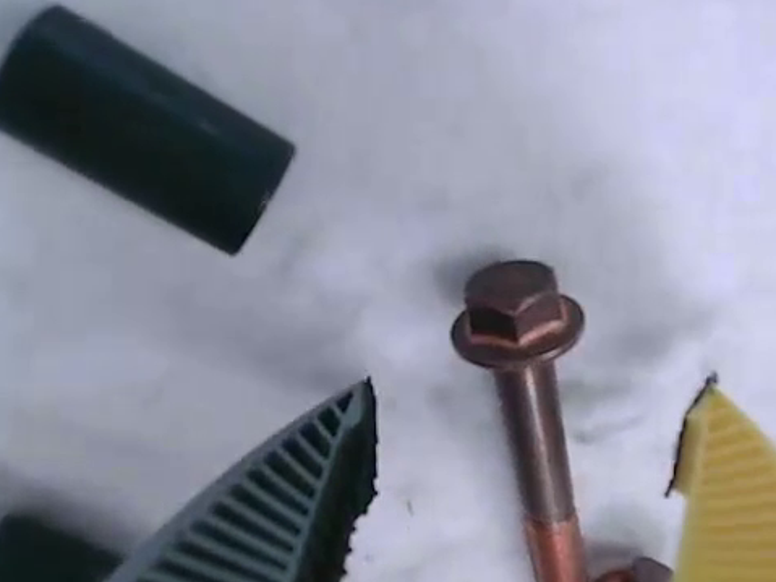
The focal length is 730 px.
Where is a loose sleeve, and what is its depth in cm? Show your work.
Position in the image: (140, 128)
Endpoints: (105, 186), (169, 70)
Size in pixels = sqrt((169 - 105)^2 + (186 - 70)^2) = 132 px
True size: about 2.0 cm
Depth = focal length * true size / size in pixels = 730 * 2.0 / 132 = 11.1 cm
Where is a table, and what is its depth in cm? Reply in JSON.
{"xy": [747, 85], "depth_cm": 12.2}
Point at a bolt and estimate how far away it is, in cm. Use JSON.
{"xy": [520, 329], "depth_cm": 11.8}
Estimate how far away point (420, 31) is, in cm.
11.5
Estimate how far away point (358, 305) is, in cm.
13.0
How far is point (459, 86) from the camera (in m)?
0.12
